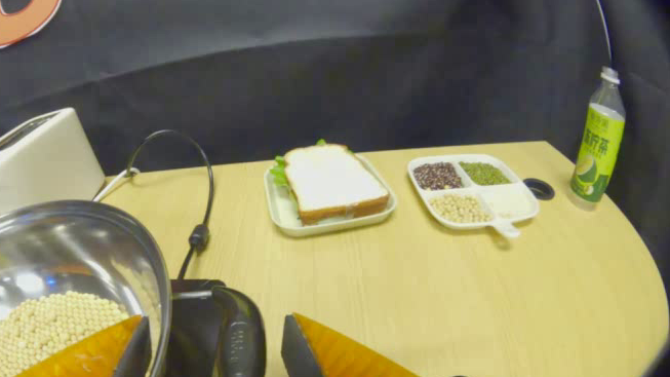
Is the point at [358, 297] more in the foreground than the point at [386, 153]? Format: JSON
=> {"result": true}
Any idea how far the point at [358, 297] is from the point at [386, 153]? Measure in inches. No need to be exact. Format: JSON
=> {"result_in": 12}
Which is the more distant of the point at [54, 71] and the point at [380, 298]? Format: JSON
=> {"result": "point at [54, 71]"}
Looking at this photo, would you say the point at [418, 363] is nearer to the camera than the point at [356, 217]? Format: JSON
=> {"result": true}
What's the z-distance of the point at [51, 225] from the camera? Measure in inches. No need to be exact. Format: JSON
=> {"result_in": 8}
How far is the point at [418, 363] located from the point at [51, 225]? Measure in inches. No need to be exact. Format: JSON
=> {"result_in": 13}
